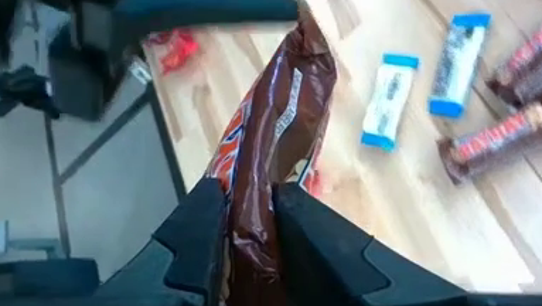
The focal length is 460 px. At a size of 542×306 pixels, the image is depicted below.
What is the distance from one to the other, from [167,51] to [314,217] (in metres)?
0.640

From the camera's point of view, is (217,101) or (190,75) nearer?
(217,101)

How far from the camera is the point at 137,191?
2.124 m

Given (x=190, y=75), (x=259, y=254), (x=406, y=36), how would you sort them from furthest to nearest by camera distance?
(x=190, y=75), (x=406, y=36), (x=259, y=254)

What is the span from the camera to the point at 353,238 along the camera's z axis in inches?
3.10

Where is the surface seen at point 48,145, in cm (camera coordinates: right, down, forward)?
(-139.3, -4.6, 274.5)

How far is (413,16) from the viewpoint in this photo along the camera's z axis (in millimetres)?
468

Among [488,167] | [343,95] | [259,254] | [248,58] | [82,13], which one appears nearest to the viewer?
[259,254]

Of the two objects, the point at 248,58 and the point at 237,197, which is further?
the point at 248,58

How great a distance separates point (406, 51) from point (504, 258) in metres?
0.205

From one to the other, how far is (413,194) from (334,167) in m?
0.087

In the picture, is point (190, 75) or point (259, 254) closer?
point (259, 254)

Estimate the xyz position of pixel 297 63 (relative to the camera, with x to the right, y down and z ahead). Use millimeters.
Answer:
(7, -24, 121)

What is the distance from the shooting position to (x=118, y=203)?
7.246ft

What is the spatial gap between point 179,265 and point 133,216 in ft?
7.123

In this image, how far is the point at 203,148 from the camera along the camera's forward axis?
0.625 metres

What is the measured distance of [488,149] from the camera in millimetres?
397

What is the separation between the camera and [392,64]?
466 mm

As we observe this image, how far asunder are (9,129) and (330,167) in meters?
3.316

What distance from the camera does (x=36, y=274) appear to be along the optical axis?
1.434 metres

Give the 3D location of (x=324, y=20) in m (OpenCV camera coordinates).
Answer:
(0.060, -0.152, 0.531)

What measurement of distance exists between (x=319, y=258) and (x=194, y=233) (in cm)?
2.1

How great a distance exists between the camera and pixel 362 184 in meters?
0.479
